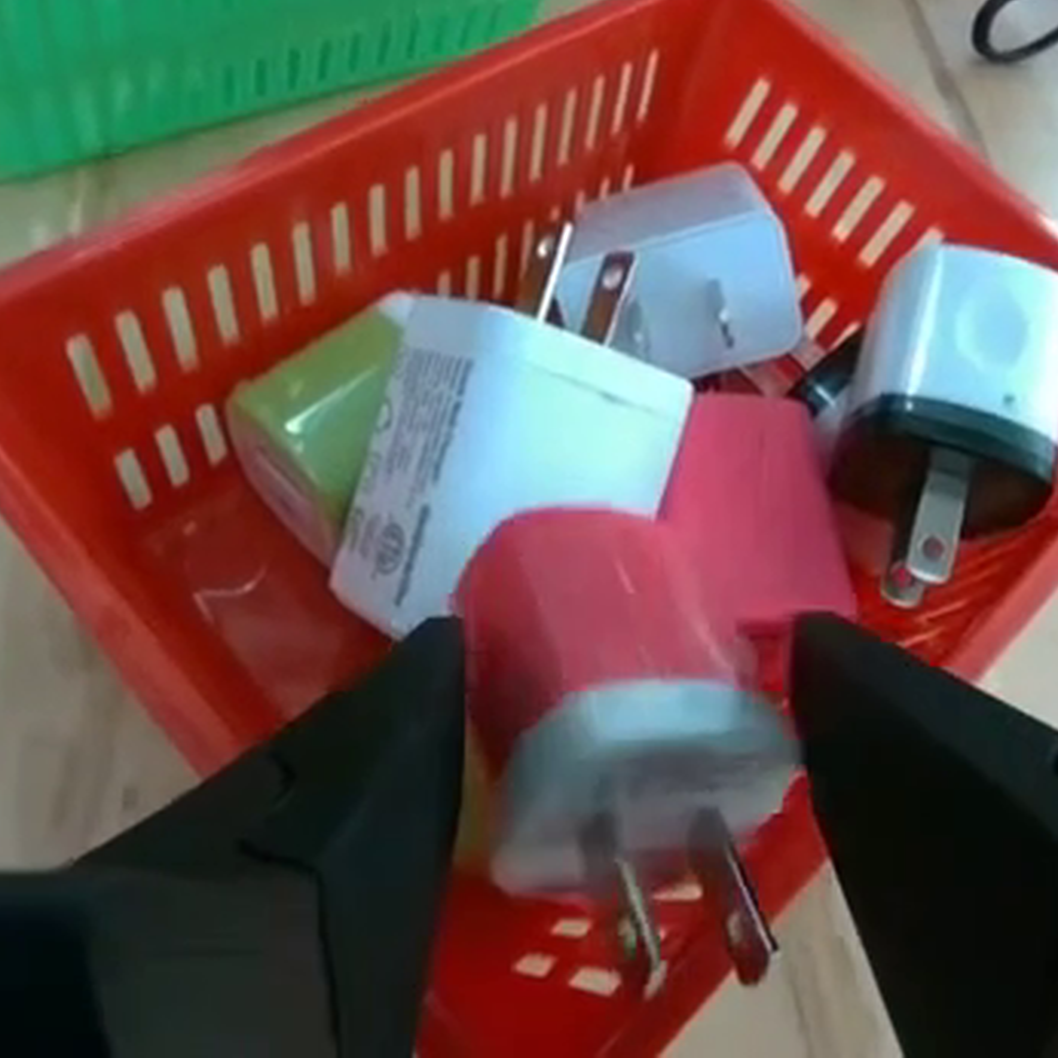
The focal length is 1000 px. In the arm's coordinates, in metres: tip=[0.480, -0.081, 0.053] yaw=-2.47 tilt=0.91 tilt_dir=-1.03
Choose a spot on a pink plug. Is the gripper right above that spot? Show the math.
Pink plug: at (610, 677)
Where the gripper would land: (659, 675)
Gap right in the image: about -0.009 m
Gap up in the image: about -0.005 m
Image right, in the arm's axes = (cos(yaw), sin(yaw)) = (cos(-2.47), sin(-2.47)) = (-0.783, -0.622)
Image up, in the arm's axes = (-sin(yaw), cos(yaw)) = (0.622, -0.783)
Move = gap right * image right + gap up * image up = -0.009 * (-0.783, -0.622) + (-0.005) * (0.622, -0.783) = (0.004, 0.010) m
Goal = tip + move = (0.480, -0.081) + (0.004, 0.010) = (0.484, -0.071) m
Distance to move = sqrt(0.004^2 + 0.010^2) = 0.011 m
Lined up (within 0.02 m)? 0.011 < 0.02, so yes
